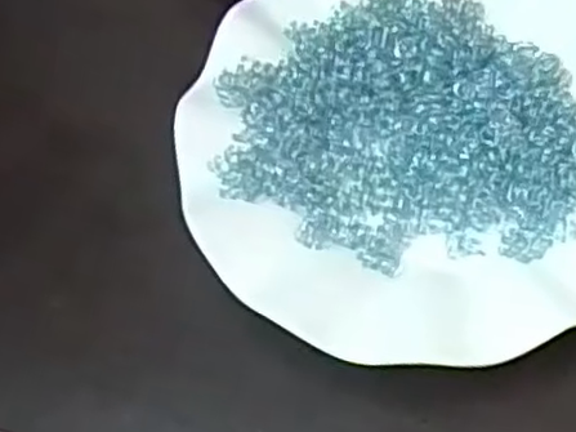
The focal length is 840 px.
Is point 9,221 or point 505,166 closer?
point 505,166

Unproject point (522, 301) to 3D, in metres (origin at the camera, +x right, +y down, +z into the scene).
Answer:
(0.081, 0.030, 0.283)

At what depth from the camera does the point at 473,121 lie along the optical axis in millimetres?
315

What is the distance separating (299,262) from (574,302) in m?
0.10

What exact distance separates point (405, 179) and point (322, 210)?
1.31 inches

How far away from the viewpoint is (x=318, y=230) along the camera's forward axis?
1.030 feet

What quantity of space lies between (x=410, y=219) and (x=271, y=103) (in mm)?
71

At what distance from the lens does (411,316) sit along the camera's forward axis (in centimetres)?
29.1

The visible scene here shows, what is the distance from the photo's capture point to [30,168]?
359 millimetres

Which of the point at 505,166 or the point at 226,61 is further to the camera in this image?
the point at 226,61

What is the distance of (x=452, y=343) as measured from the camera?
0.28 metres

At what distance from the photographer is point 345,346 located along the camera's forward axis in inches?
11.24

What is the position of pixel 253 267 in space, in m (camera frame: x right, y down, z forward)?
(-0.011, 0.018, 0.305)

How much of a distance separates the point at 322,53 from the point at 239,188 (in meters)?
0.07

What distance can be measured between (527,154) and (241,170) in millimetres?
108

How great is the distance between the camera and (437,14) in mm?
339

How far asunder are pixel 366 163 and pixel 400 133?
0.02m

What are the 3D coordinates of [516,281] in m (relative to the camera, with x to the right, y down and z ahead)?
(0.081, 0.023, 0.289)

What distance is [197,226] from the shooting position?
12.16 inches

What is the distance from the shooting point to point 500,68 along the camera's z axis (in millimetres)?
323
